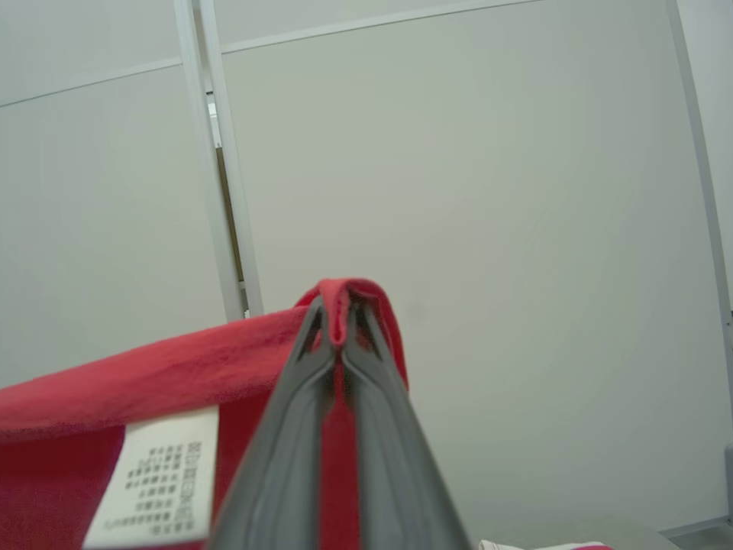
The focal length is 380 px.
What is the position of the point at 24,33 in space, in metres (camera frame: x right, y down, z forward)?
(-0.731, -0.522, 0.698)

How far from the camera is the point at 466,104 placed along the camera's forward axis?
0.785m

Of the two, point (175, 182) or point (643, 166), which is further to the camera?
point (643, 166)

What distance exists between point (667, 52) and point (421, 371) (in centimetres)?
83.9

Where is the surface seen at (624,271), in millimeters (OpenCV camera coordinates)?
(526, -7, 820)

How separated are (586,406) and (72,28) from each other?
1.334 m

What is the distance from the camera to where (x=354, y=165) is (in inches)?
30.43

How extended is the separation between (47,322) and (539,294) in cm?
104.2

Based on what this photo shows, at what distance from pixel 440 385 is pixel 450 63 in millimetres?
657

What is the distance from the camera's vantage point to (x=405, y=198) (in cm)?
78.4

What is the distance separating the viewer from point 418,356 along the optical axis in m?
0.789

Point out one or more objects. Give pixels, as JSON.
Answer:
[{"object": "white care label", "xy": [159, 477]}]

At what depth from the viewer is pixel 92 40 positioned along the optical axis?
2.333 feet

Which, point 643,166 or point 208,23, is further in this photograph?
point 643,166

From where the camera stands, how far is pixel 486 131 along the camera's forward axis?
791 millimetres

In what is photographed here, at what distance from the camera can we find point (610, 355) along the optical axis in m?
0.821

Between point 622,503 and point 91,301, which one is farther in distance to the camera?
point 622,503

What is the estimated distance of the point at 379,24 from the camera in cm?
76.3
